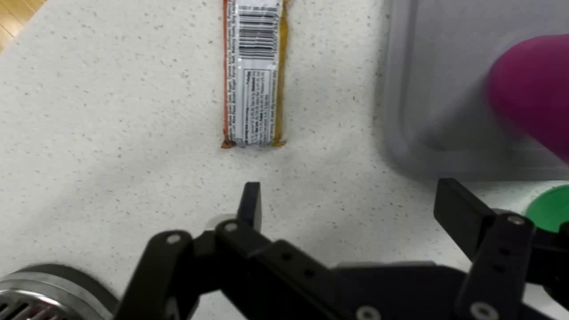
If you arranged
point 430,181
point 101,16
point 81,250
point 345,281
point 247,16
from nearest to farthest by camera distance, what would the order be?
point 345,281 → point 247,16 → point 101,16 → point 430,181 → point 81,250

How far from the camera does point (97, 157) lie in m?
0.27

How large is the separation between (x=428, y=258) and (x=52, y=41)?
358 millimetres

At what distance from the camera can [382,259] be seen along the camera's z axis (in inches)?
12.01

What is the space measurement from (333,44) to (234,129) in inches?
3.66

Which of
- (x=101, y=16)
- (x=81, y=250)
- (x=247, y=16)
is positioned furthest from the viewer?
(x=81, y=250)

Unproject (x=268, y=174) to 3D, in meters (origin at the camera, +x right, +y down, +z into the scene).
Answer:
(-0.016, 0.015, 0.273)

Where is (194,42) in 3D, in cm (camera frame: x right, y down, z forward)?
(-6.7, -8.2, 23.3)

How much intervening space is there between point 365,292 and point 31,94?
0.29m

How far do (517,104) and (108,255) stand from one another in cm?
35.9

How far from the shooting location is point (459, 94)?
23.9cm

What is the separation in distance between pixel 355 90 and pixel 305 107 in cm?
4.0

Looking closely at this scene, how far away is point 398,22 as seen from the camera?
0.679 feet

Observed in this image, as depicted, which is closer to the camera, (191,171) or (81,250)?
(191,171)

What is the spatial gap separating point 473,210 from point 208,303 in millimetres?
291

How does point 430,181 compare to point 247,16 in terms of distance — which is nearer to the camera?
point 247,16

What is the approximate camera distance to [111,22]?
23.0cm

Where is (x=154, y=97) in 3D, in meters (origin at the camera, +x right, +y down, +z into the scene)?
(-0.102, -0.046, 0.250)

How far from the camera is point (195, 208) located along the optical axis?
28.9 centimetres

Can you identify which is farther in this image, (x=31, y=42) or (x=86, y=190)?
(x=86, y=190)

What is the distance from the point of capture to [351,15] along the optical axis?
8.77 inches

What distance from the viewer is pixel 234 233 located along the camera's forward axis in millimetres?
107

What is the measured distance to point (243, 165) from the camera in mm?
271
